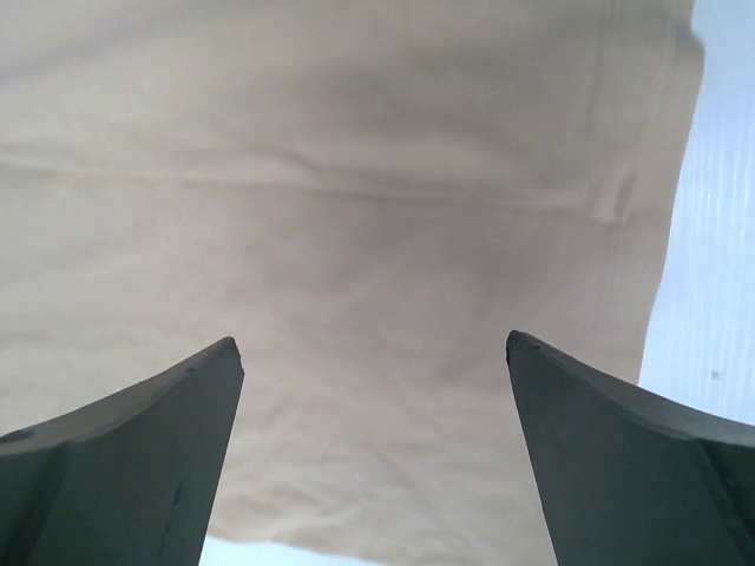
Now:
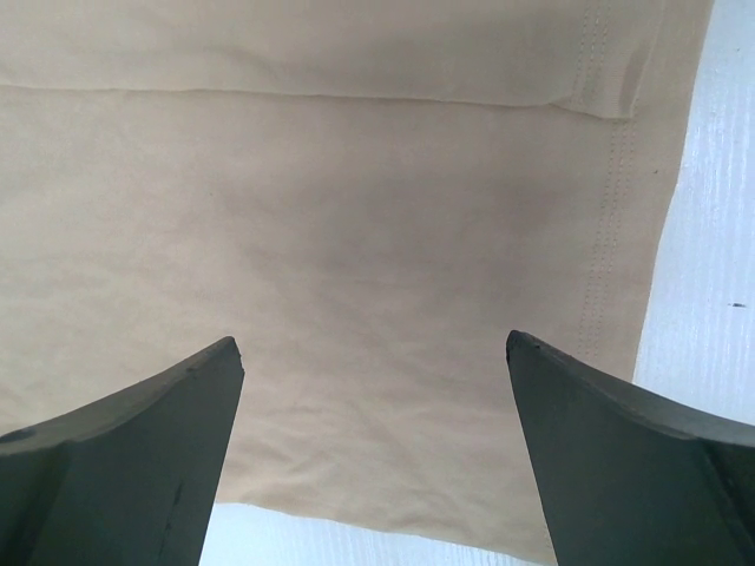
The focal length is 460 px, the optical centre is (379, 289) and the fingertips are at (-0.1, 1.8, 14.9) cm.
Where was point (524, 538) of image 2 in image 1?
out of view
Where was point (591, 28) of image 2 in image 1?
[591, 153]
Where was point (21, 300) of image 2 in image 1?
[74, 355]
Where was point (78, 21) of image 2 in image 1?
[149, 122]
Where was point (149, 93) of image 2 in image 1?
[207, 184]
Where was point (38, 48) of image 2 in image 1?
[111, 143]
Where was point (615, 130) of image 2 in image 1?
[610, 235]
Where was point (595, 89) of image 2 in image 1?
[594, 201]
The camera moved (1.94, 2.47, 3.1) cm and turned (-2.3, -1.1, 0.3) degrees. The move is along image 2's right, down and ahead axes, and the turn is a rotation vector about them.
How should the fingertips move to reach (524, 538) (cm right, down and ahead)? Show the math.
Same point in image 1: out of view, so can't triangulate
Depth by eye ≈ 22.4 cm
Right of the camera ≈ 7.1 cm
Down from the camera ≈ 12.3 cm
Offset = (right, down, depth) - fingertips = (7.1, 12.3, 22.4) - (-0.1, 1.8, 14.9) = (7.2, 10.5, 7.5) cm
If I closed now, would that point be between the fingertips? no
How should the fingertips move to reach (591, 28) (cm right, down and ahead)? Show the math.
Same point in image 1: (591, 153)
Lens distortion: small
Without the rotation = (591, 153) rotated by (2.3, 1.1, -0.3) degrees = (604, 130)
Shift in y = 130 - 28 = 102 px
Pixels from centre = 130 - 289 = -159 px
Depth = (focal length * move down - pixels from centre * move ahead) / shift = (460 * 2.47 - (-159) * 3.1) / 102 = (1136.2 - (-492.9)) / 102 = 1629.1 / 102 = 16.0 cm
Right of the camera ≈ 7.5 cm
Down from the camera ≈ -9.2 cm
Offset = (right, down, depth) - fingertips = (7.5, -9.2, 16.0) - (-0.1, 1.8, 14.9) = (7.6, -11.0, 1.1) cm
If I closed now, would that point be between the fingertips? no
